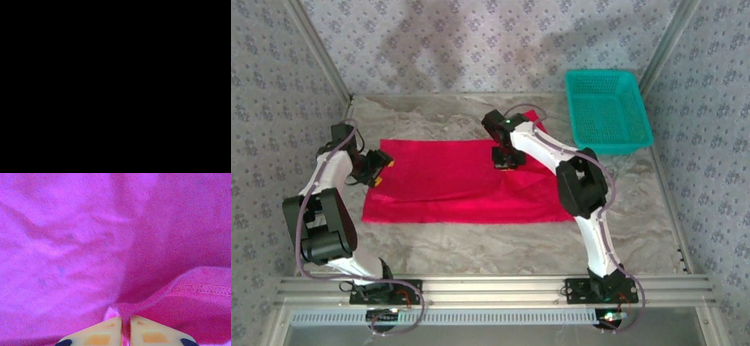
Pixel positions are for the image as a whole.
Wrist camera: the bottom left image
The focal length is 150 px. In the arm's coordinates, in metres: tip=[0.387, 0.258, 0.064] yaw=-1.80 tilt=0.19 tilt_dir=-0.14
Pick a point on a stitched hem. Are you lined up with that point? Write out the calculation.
Stitched hem: at (209, 289)
Going straight down, the gripper lands at: (126, 323)
Offset right in the picture ≈ 0.070 m
Offset up in the picture ≈ 0.005 m
Picture right, in the arm's axes = (cos(yaw), sin(yaw)) = (cos(-1.80), sin(-1.80)) = (-0.227, -0.974)
Picture up, in the arm's axes = (-sin(yaw), cos(yaw)) = (0.974, -0.227)
Move = offset right * picture right + offset up * picture up = 0.070 * (-0.227, -0.974) + 0.005 * (0.974, -0.227) = (-0.011, -0.069) m
New position = tip + move = (0.387, 0.258) + (-0.011, -0.069) = (0.376, 0.189) m
Distance to move = sqrt((-0.011)^2 + (-0.069)^2) = 0.070 m
Lined up (within 0.02 m)? 0.070 >= 0.02, so no
